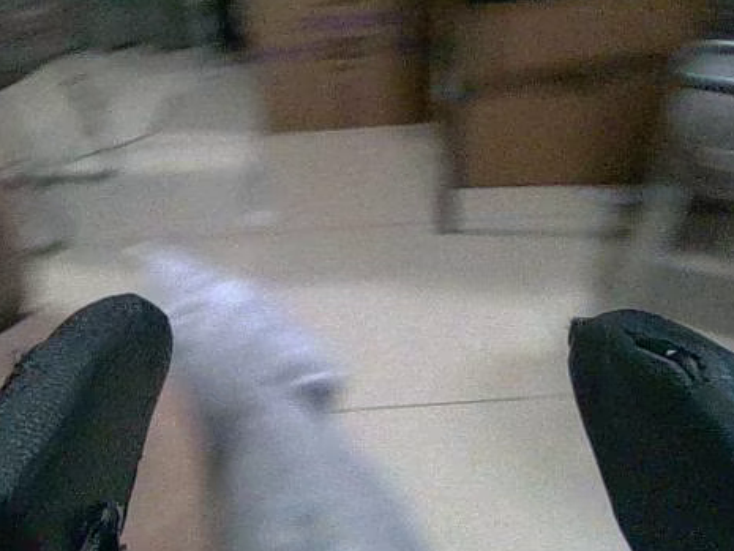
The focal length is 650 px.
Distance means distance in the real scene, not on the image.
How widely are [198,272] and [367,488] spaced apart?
314 millimetres

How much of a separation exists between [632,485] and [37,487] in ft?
0.233

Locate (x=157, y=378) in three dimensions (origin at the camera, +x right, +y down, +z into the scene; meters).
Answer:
(-0.032, 0.016, 0.096)

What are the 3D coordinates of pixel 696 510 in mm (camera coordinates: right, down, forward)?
(36, 26, 73)

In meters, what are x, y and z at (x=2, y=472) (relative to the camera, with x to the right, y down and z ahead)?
(-0.034, 0.018, 0.057)

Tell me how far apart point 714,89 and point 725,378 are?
0.956 meters

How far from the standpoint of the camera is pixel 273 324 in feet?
1.930

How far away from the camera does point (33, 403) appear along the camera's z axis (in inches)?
2.55

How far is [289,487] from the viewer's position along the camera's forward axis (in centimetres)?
42.3

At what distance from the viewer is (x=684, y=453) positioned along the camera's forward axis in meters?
0.075

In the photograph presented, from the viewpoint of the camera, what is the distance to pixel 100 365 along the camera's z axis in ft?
0.246

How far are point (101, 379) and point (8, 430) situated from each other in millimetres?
14

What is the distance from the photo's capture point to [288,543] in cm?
39.4

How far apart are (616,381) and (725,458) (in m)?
0.022

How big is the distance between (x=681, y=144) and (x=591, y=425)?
2.918 ft

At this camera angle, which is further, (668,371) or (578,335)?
(578,335)

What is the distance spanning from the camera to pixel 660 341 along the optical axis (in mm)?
85

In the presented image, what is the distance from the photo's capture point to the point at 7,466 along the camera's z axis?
58 millimetres

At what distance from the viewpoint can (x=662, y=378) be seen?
80 millimetres
